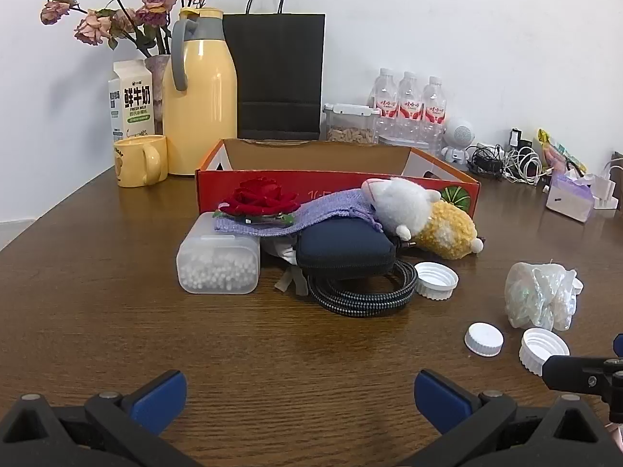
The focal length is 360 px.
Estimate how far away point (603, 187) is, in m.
0.67
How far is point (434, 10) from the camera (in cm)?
64.9
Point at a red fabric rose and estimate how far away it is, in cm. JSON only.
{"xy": [259, 196], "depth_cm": 27.7}
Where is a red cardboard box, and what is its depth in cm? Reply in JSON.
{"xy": [240, 159], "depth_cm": 55.7}
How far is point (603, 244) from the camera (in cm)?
46.6
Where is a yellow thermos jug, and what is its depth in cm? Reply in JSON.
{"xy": [200, 74], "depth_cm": 51.1}
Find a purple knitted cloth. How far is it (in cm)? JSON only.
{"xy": [350, 202], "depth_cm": 30.4}
